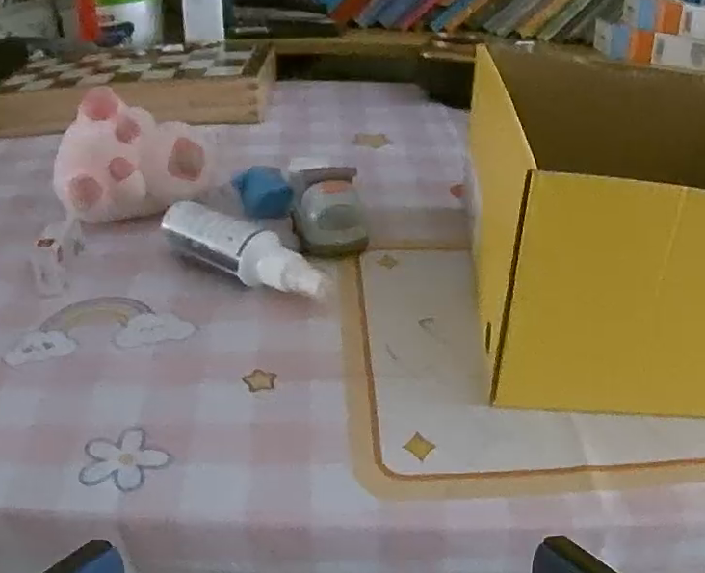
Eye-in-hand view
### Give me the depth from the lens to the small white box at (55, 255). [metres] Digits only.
0.392

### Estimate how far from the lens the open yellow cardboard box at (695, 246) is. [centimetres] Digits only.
26.8

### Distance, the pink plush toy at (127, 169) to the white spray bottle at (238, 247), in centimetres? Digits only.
11.0

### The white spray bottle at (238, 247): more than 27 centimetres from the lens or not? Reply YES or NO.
YES

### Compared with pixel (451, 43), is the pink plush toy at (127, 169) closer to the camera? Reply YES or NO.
YES

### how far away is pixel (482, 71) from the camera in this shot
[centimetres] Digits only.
42.7

